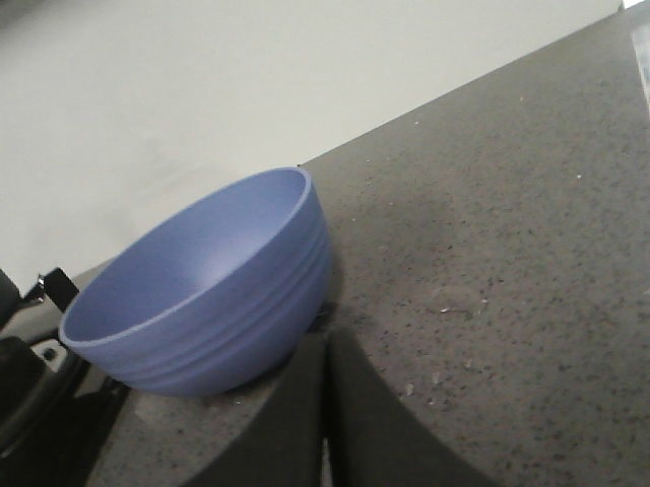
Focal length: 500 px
the bowl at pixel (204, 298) distance from lens: 19.9cm
the bowl left-right relation to gripper: left
